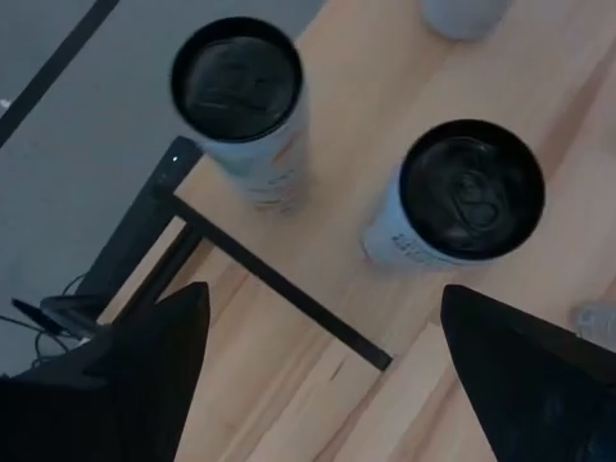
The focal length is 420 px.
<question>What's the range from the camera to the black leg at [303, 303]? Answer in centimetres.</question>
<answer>about 27.0 cm</answer>
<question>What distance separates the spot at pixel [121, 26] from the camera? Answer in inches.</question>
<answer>about 56.1 in</answer>
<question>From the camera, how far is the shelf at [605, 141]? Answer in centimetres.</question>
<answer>about 46.7 cm</answer>
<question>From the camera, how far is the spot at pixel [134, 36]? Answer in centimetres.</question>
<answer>about 141.7 cm</answer>
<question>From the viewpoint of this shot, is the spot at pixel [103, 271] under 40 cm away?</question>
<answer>nope</answer>
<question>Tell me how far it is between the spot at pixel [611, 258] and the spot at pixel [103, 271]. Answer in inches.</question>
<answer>about 28.7 in</answer>
